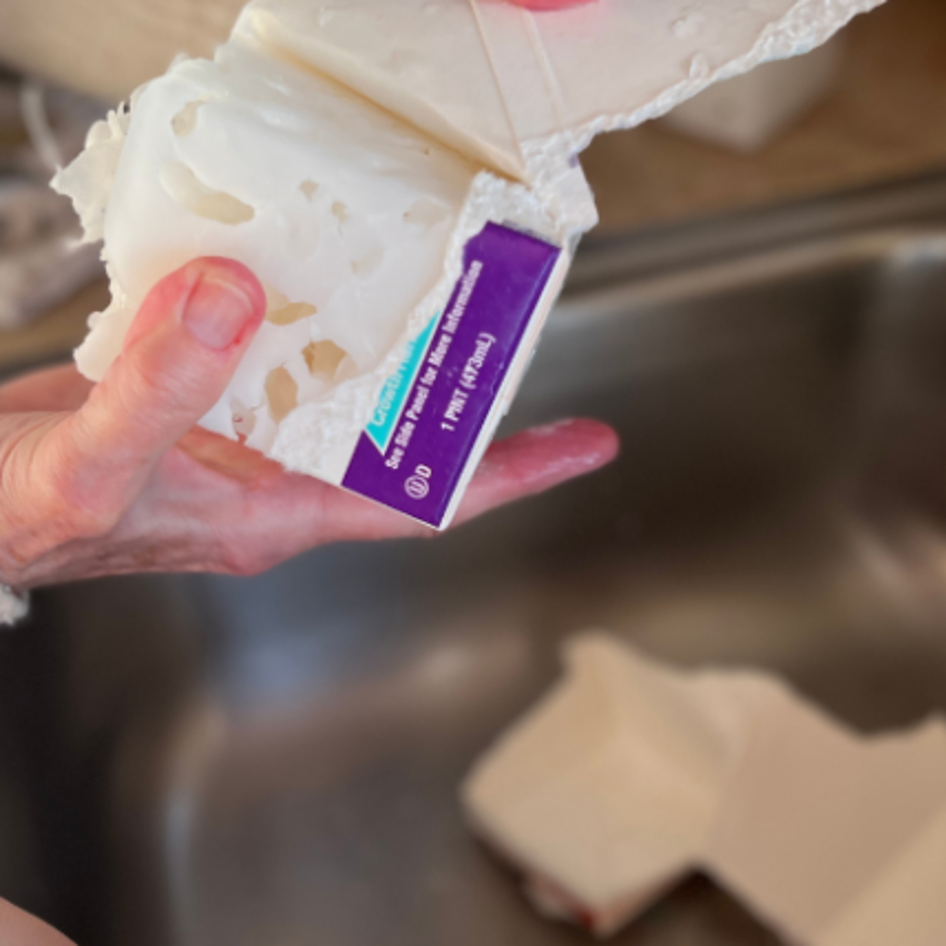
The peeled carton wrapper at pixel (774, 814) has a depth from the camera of 52.1cm.
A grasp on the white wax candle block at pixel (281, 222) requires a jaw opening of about 7.7cm.
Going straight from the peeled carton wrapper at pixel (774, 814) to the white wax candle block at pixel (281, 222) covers 27.5cm.
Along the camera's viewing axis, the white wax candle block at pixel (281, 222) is 36.5cm out.
